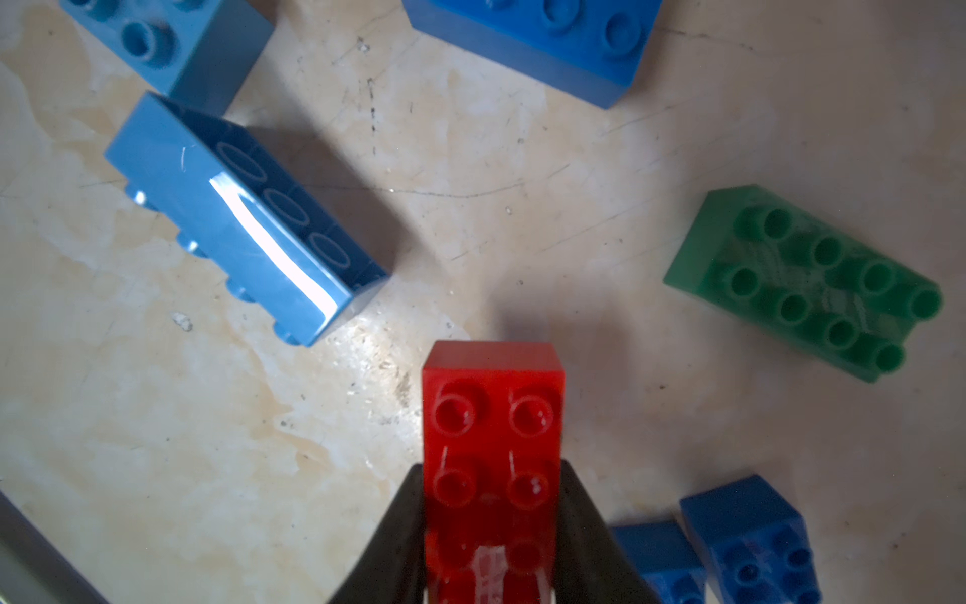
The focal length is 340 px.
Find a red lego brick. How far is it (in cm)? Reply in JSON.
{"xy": [491, 384], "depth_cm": 7.6}
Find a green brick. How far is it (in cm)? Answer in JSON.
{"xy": [776, 267], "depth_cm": 9.6}
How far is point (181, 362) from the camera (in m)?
0.12
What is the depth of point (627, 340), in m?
0.12
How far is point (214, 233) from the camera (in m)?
0.08
